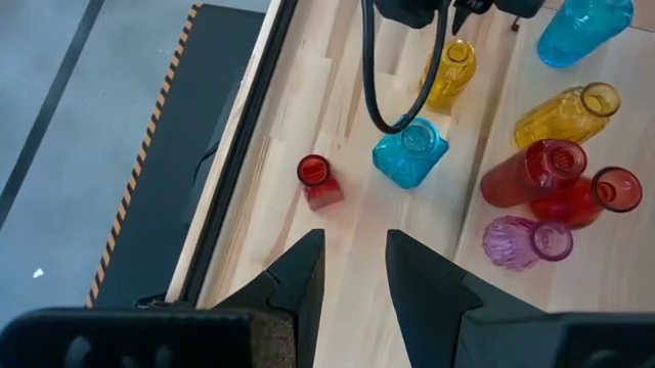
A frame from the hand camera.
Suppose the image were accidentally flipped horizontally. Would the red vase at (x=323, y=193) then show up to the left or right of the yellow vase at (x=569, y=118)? right
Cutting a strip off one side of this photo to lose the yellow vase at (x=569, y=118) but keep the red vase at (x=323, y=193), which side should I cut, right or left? right
